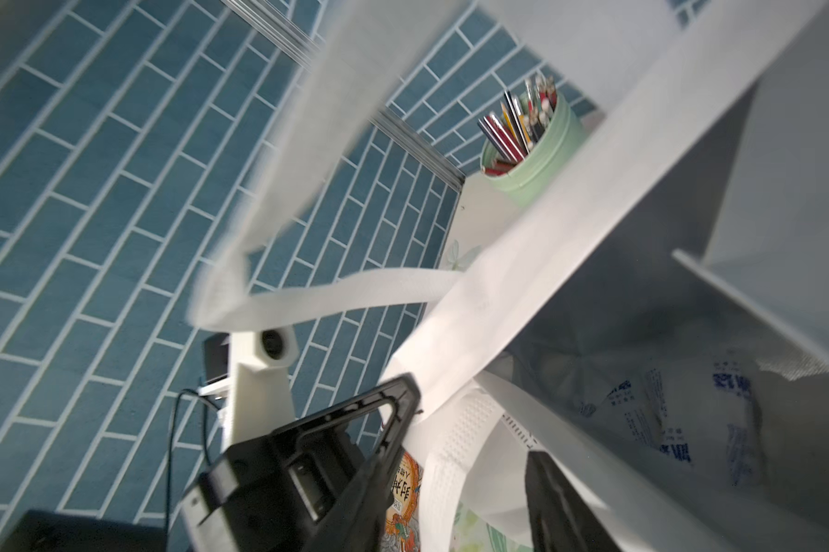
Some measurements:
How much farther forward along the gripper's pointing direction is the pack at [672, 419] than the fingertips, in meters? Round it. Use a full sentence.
Moving straight along its axis, the tool tip reaches the level of the pack at [672, 419] after 0.11 meters.
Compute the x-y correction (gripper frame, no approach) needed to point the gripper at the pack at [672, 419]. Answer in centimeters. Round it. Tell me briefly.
Go 17 centimeters right and 10 centimeters down.
